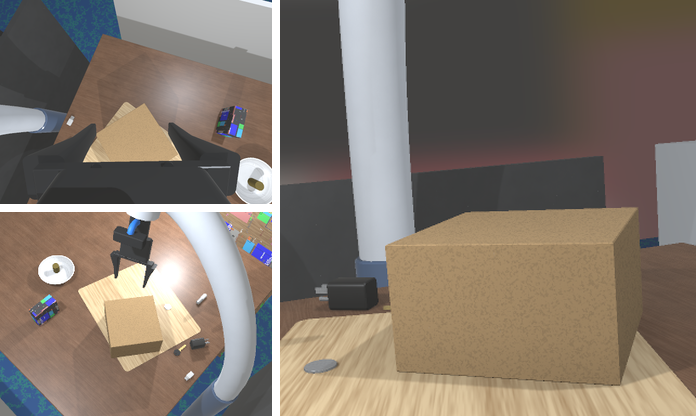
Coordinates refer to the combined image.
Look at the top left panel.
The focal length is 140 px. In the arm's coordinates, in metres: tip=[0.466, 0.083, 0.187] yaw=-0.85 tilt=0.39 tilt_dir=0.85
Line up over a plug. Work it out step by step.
Plug: at (70, 120)
Going straight down, the gripper lands at: (137, 128)
Error right in the image ≈ -0.243 m
Error up in the image ≈ 0.029 m
Image right, in the arm's axes = (cos(yaw), sin(yaw)) = (cos(-0.85), sin(-0.85)) = (0.660, -0.751)
Image up, in the arm's axes = (-sin(yaw), cos(yaw)) = (0.751, 0.660)
Move = error right × image right + error up × image up = -0.243 × (0.660, -0.751) + 0.029 × (0.751, 0.660) = (-0.139, 0.202) m
Goal = tip + move = (0.466, 0.083) + (-0.139, 0.202) = (0.327, 0.285) m
Distance to move = √((-0.139)² + 0.202²) = 0.245 m
Lined up before the move (within 0.02 m)? 0.245 ≥ 0.02, so no
